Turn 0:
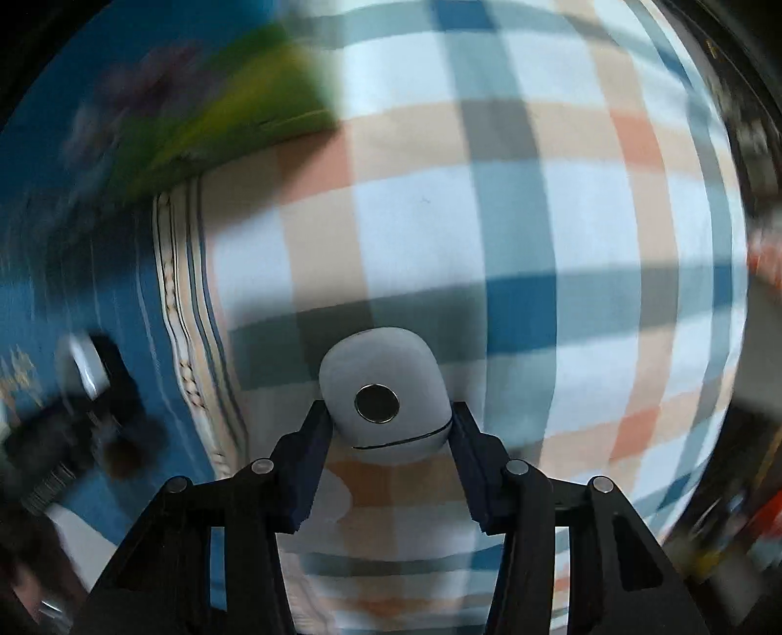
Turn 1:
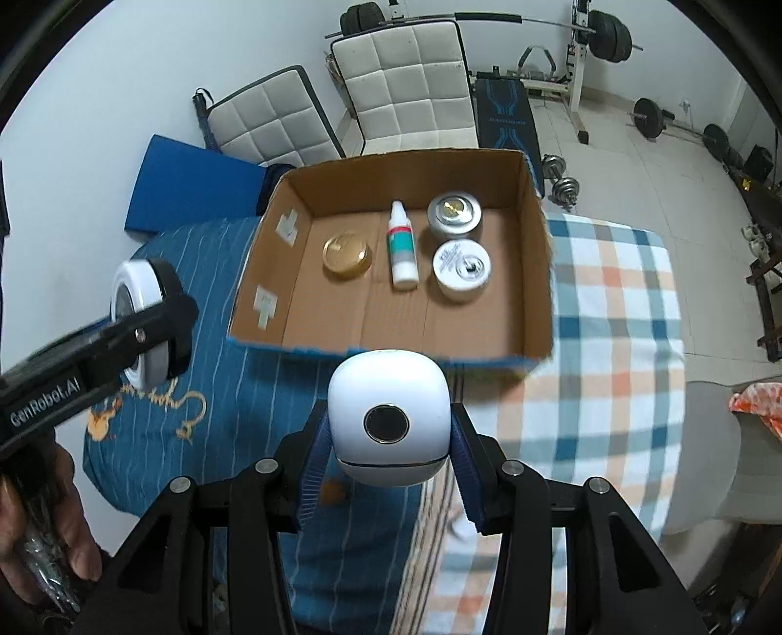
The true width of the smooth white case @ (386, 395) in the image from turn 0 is 1.7 inches.
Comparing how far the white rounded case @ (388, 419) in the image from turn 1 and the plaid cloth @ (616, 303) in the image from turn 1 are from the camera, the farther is the plaid cloth.
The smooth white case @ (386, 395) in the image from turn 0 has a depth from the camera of 4.1 inches.
